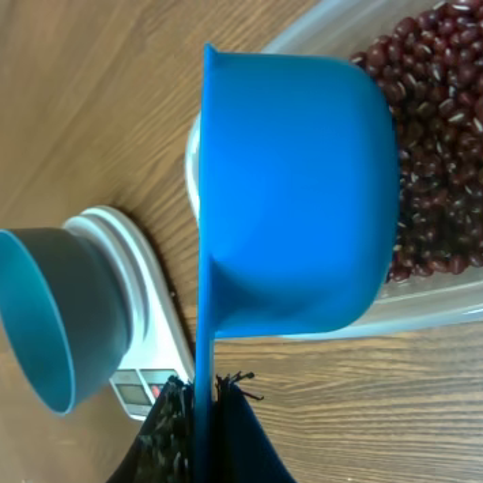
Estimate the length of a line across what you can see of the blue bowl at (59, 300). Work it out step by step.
Physical size ≈ 14.1 cm
Opposite edges: (29, 229), (96, 391)
Size in pixels = sqrt((96 - 29)^2 + (391 - 229)^2) = 175 px
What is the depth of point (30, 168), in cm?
55.9
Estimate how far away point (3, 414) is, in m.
1.05
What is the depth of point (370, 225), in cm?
10.1
